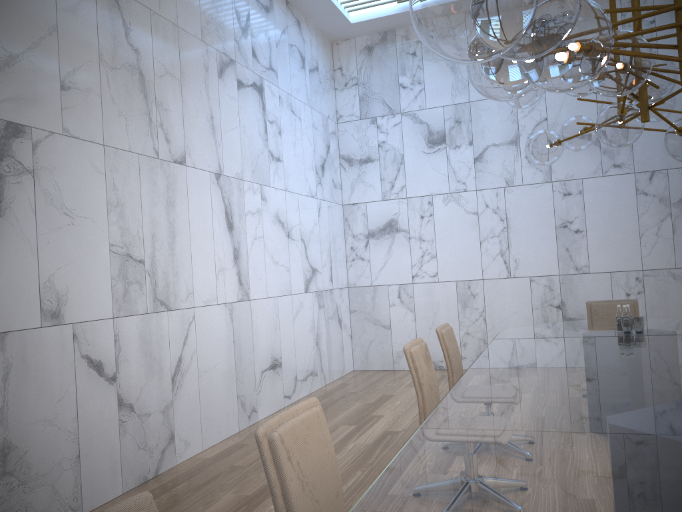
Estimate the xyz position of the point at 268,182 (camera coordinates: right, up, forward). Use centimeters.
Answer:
(-83, 83, 668)

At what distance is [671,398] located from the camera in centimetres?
252

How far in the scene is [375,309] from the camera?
8.77 metres

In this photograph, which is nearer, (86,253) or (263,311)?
(86,253)

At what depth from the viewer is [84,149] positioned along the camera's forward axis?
4.09 m

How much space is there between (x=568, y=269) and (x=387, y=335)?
2668 millimetres

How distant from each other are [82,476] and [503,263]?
19.5 feet

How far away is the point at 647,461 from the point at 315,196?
6.48 metres

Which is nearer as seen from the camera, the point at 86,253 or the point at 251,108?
the point at 86,253

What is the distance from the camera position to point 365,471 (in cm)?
433

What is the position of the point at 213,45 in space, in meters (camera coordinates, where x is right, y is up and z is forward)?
(-1.25, 2.07, 5.79)

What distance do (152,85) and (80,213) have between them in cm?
140

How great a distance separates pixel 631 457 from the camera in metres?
1.82

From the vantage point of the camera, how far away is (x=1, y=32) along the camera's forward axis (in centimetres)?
354

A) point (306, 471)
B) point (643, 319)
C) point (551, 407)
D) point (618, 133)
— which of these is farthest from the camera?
point (643, 319)

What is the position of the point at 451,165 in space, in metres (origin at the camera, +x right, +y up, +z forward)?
(1.57, 1.29, 8.39)

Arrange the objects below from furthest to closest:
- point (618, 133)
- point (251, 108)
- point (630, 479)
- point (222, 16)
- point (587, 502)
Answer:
point (251, 108), point (222, 16), point (618, 133), point (630, 479), point (587, 502)

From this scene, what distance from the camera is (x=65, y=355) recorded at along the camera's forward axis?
3808 millimetres

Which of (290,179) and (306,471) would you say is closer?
(306,471)

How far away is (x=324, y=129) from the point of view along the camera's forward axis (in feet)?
27.7

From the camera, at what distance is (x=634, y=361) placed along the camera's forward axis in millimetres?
3439

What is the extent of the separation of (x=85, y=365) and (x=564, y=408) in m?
3.04

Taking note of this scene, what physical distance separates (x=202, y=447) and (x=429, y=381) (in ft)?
7.89
